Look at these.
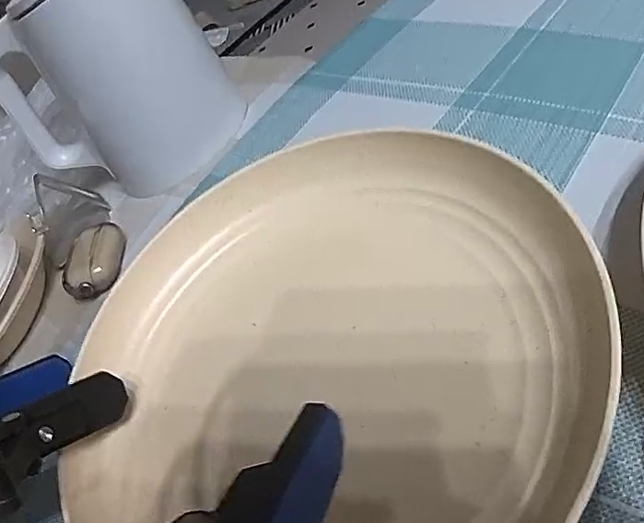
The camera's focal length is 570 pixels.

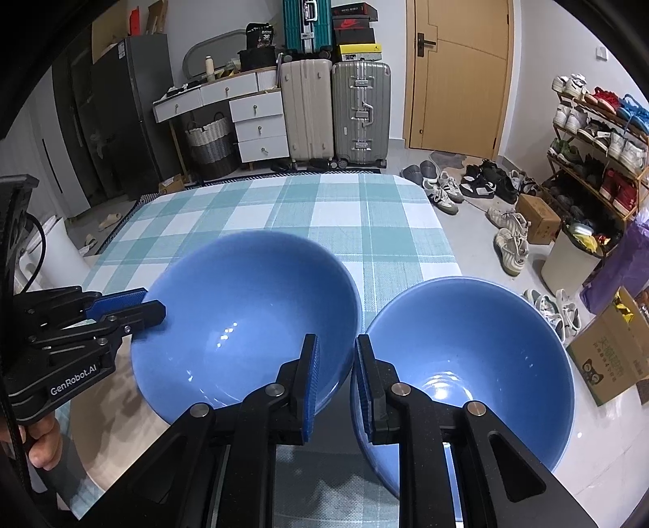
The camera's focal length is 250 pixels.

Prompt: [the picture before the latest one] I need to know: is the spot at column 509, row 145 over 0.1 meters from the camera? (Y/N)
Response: Y

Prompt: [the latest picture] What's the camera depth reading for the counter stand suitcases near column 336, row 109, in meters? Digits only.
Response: 1.416

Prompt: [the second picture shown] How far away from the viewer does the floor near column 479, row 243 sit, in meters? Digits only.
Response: 1.131

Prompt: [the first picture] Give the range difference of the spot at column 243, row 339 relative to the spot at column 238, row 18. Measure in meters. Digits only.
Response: -1.743

